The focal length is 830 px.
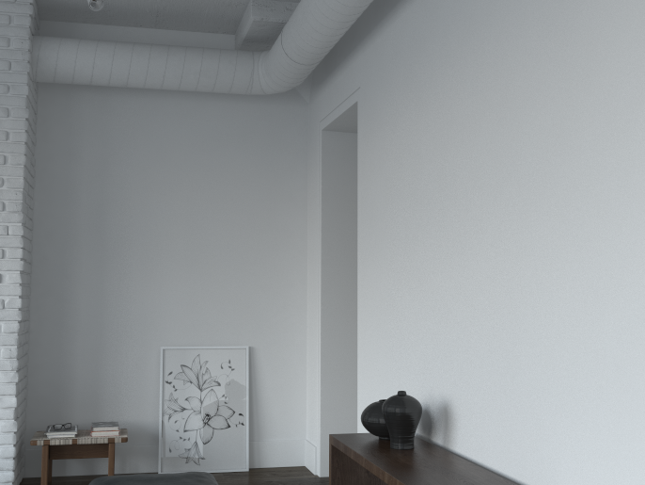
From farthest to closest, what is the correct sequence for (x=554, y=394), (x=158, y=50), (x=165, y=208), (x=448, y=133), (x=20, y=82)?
(x=165, y=208)
(x=158, y=50)
(x=20, y=82)
(x=448, y=133)
(x=554, y=394)

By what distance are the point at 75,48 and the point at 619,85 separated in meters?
4.12

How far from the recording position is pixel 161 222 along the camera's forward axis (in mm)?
6080

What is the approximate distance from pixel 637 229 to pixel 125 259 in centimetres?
435

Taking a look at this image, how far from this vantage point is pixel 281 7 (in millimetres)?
5570

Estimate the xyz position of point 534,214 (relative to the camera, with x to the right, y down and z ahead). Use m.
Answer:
(0.73, -0.10, 2.87)

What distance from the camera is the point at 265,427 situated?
617 cm

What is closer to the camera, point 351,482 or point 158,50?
point 351,482

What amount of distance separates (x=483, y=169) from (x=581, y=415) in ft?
3.60

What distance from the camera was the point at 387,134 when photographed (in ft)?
14.7

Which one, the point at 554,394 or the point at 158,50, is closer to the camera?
the point at 554,394

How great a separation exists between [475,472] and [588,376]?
726 mm

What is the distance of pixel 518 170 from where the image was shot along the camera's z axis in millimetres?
2992

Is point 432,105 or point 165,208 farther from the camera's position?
point 165,208

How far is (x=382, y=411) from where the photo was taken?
140 inches

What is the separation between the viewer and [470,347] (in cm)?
338

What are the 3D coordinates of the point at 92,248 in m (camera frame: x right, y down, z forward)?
(-1.65, 0.04, 5.96)

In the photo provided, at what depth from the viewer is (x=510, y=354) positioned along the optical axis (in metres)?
3.04

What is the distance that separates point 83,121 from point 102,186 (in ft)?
1.61

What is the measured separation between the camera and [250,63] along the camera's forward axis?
19.1 ft

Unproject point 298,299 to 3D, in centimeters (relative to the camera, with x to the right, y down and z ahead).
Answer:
(-18, 42, 629)

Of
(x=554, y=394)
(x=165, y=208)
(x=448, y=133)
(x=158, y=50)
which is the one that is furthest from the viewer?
(x=165, y=208)

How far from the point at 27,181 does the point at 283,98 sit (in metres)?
1.99
